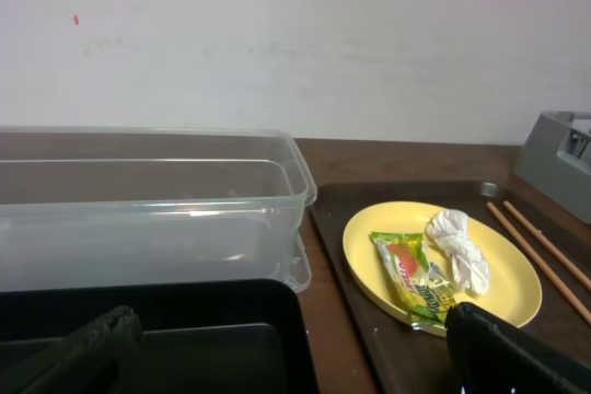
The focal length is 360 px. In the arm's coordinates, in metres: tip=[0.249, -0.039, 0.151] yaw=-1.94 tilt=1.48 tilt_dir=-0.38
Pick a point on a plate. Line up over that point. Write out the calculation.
Plate: pixel (511, 301)
Where the gripper would land: below the image
Offset right in the image ≈ 0.219 m
Offset up in the image ≈ 0.160 m
Image right, in the arm's axes = (cos(yaw), sin(yaw)) = (cos(-1.94), sin(-1.94)) = (-0.361, -0.933)
Image up, in the arm's axes = (-sin(yaw), cos(yaw)) = (0.933, -0.361)
Move = offset right * image right + offset up * image up = 0.219 * (-0.361, -0.933) + 0.160 * (0.933, -0.361) = (0.070, -0.262) m
New position = tip + move = (0.249, -0.039) + (0.070, -0.262) = (0.319, -0.301) m
Distance to move = sqrt(0.070^2 + (-0.262)^2) = 0.271 m
Lined up already (within 0.02 m)? 0.271 >= 0.02, so no
